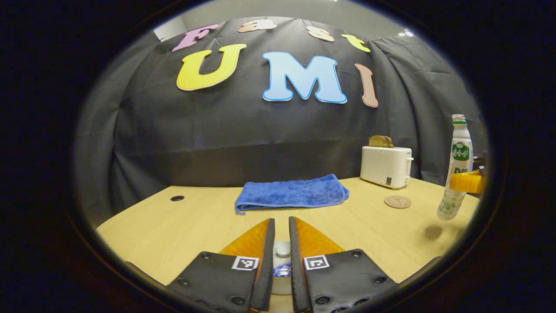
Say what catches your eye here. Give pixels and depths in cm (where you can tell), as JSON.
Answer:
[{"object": "teapot lid", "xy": [282, 251]}, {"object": "toaster", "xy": [385, 166], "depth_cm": 42.2}]

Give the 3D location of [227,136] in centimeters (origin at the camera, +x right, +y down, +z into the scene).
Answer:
(-19.2, -10.5, 49.9)

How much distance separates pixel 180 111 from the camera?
0.450 m

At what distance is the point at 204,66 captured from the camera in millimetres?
441

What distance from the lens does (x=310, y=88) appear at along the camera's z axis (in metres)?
0.511

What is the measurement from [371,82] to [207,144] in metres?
0.946

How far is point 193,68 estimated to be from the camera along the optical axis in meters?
0.430

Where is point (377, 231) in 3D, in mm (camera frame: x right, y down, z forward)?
(211, 171, 200)

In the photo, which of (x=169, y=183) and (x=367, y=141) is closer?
(x=169, y=183)

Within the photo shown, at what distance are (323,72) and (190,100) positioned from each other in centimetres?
62.2

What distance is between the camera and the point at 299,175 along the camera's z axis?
56.8 cm

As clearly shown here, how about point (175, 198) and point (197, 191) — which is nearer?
point (175, 198)

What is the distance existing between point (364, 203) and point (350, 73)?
2.371ft

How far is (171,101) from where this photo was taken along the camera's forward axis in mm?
431

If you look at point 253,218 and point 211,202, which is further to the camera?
point 211,202

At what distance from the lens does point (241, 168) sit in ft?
1.738

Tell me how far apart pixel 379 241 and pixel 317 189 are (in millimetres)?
270

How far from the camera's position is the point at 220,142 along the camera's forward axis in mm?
497
